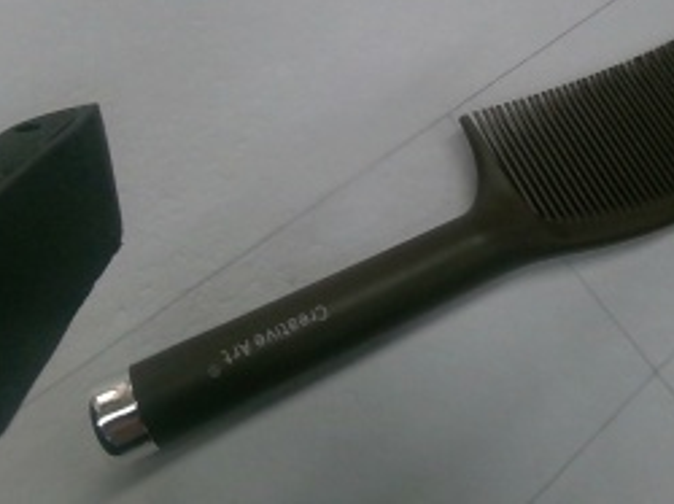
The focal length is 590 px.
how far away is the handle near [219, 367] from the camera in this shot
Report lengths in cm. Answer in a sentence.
From the viewpoint of this photo, the handle near [219, 367] is 12.7 cm away.
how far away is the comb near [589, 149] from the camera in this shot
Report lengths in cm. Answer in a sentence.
From the viewpoint of this photo, the comb near [589, 149] is 17.2 cm away.
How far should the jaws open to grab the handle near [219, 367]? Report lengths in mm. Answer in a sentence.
To grasp the handle near [219, 367], the gripper must open about 17 mm.
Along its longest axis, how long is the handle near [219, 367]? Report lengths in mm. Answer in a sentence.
Lengthwise, the handle near [219, 367] comes in at around 95 mm.
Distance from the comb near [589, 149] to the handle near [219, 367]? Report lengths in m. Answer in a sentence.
Measured point to point, the handle near [219, 367] and the comb near [589, 149] are 0.118 m apart.
